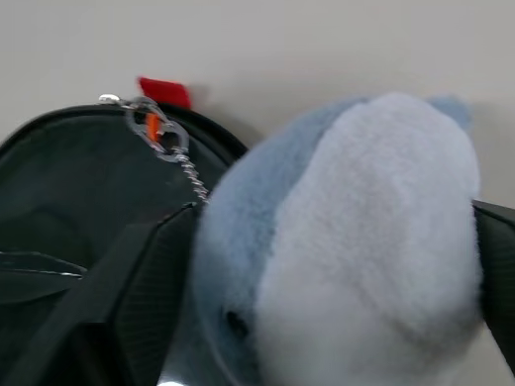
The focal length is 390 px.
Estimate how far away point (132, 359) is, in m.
0.065
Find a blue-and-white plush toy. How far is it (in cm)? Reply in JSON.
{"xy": [338, 274], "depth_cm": 7.5}
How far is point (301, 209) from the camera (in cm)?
7.6
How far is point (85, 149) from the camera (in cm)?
18.0
